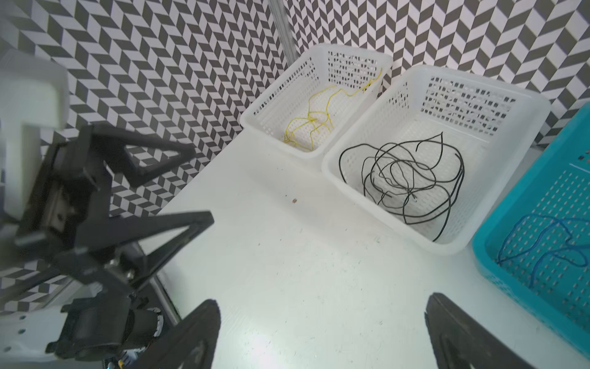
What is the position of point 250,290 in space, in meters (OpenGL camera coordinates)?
(-0.127, -0.195, -0.425)

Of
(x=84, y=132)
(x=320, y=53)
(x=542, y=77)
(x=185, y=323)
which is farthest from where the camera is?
(x=320, y=53)

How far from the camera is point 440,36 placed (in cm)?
40.3

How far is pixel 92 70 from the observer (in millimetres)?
425

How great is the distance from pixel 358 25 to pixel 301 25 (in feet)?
0.650

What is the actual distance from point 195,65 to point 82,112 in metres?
0.264

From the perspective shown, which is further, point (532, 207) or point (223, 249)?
point (223, 249)

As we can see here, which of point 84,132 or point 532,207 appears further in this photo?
point 532,207

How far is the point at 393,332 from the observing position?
0.331 m

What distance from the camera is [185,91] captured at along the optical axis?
563mm

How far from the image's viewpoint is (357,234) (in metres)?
0.432

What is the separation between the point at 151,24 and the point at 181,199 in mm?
402

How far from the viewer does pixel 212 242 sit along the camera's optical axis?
19.91 inches

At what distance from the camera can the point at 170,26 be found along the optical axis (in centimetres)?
48.4

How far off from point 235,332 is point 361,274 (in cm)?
26.4

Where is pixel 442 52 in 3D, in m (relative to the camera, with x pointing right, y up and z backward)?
(0.265, 0.264, -0.420)

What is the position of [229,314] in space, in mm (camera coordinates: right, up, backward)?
(-166, -235, -412)

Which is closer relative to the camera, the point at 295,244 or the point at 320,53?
the point at 295,244

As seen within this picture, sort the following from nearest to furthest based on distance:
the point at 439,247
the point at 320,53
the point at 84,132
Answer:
the point at 84,132
the point at 439,247
the point at 320,53

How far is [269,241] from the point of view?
0.471 metres

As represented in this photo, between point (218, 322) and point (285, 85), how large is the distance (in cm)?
62.7

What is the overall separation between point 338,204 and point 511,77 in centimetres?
38.6

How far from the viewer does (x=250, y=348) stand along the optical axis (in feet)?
1.222
